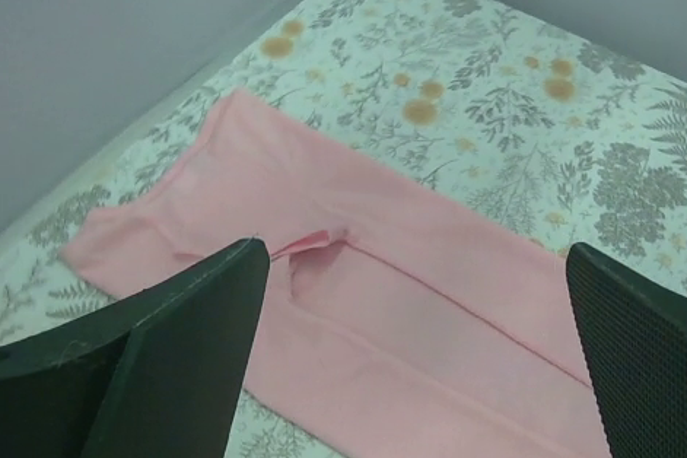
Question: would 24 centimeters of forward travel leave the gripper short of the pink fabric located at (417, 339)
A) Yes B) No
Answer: B

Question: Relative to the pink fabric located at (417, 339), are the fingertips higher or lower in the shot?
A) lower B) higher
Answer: B

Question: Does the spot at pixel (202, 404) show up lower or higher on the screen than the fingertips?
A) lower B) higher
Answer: A

